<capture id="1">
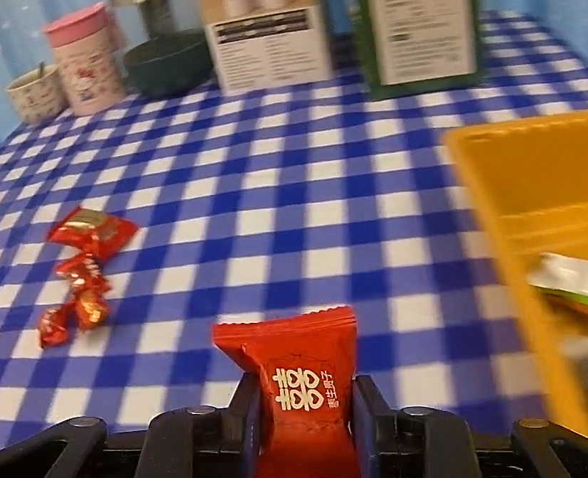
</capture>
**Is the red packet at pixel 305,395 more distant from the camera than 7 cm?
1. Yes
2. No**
1

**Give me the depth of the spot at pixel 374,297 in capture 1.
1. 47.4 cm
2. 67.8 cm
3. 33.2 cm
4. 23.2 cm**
3

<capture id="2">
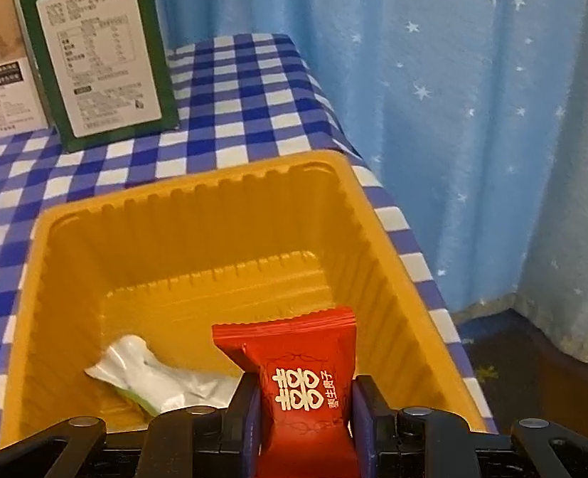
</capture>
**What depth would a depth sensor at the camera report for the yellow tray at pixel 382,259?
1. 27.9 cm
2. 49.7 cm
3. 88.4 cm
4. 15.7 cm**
1

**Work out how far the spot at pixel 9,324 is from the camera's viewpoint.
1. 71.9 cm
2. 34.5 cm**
2

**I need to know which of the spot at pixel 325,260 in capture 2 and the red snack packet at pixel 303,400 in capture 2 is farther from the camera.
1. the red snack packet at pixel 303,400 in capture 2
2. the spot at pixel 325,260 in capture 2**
2

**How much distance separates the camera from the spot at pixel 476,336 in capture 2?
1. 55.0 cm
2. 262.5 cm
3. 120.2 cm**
3

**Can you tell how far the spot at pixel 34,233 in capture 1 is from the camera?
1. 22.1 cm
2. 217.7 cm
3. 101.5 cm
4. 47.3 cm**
4

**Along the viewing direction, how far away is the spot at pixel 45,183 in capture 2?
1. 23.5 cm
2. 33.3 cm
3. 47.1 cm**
3

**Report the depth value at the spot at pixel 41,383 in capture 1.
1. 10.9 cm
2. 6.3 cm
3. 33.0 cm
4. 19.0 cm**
3

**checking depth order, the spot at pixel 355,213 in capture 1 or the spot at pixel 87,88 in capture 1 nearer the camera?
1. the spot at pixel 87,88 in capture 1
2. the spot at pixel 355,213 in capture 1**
2

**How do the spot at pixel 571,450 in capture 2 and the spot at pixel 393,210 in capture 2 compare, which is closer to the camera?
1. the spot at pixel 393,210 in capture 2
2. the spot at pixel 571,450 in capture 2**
2

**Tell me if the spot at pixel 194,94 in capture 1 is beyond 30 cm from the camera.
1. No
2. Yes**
2

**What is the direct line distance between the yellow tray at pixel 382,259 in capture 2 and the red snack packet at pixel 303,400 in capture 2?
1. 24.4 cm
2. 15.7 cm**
2

